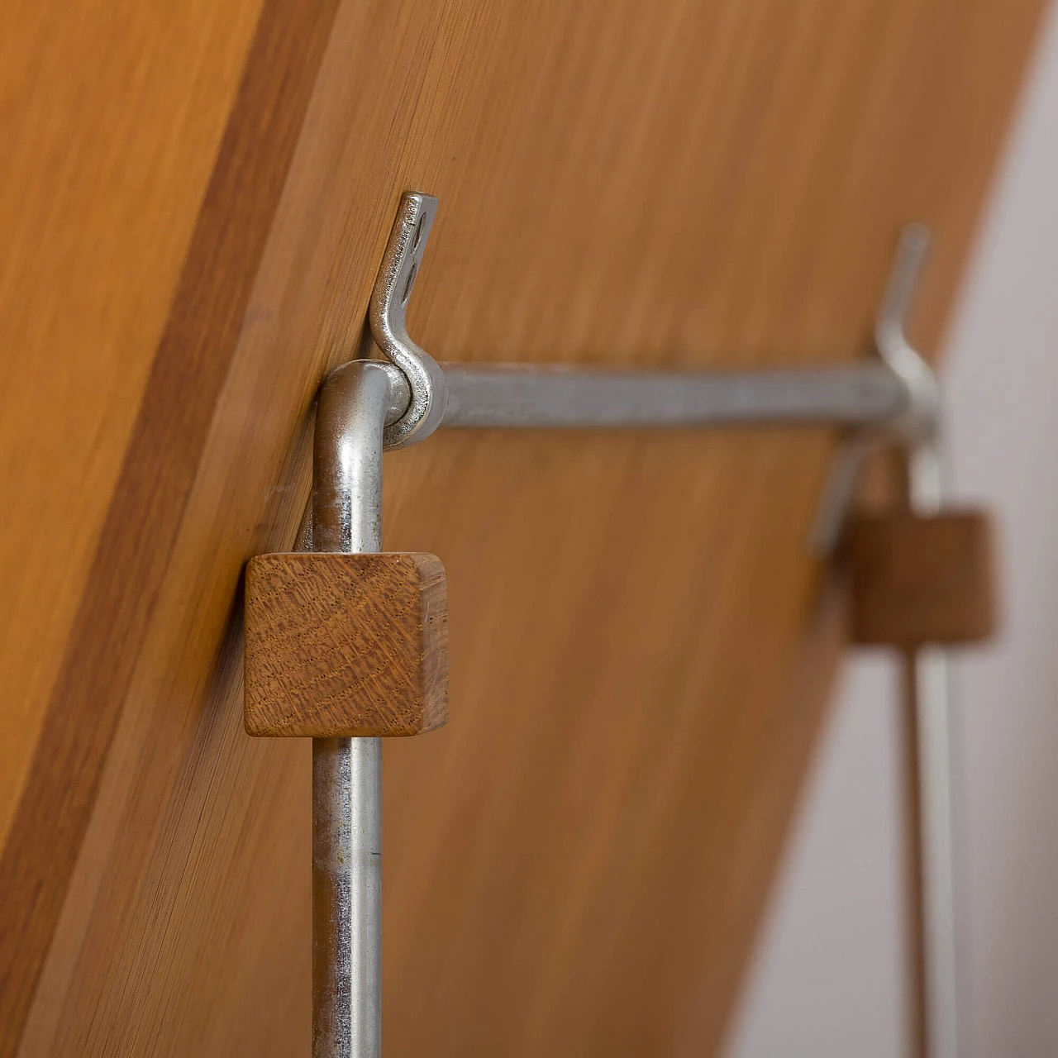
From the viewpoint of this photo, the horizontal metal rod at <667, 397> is 39.4 centimetres away.
